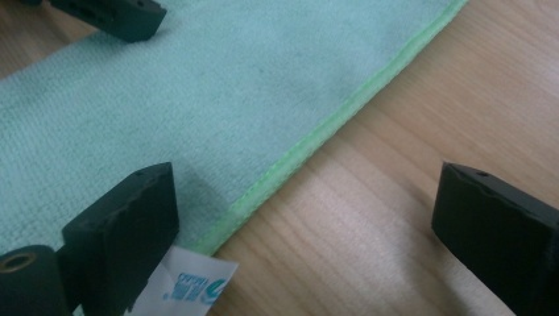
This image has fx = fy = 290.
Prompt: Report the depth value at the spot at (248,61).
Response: 5.0 inches

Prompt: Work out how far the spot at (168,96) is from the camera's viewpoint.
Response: 4.8 inches

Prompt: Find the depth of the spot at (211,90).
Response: 4.8 inches

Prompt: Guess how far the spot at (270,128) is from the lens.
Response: 4.5 inches

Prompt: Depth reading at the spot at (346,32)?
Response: 5.1 inches

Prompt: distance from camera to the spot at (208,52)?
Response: 5.1 inches

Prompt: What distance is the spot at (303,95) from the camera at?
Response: 4.7 inches

